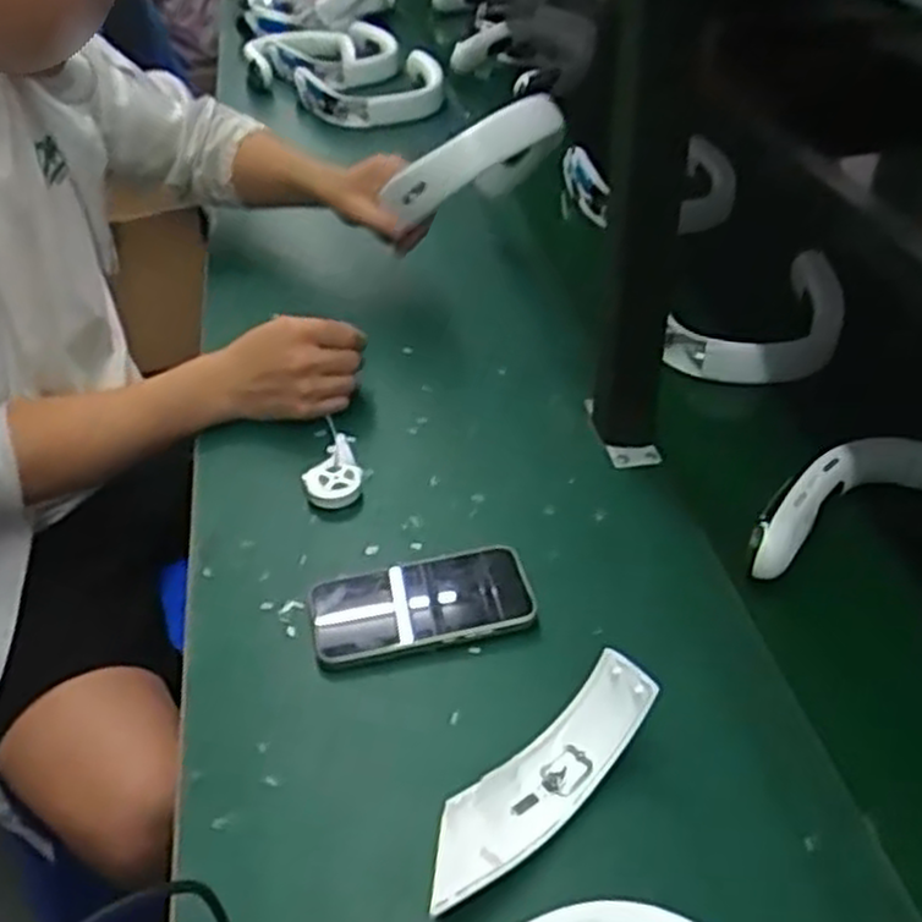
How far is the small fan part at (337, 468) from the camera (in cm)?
78.2
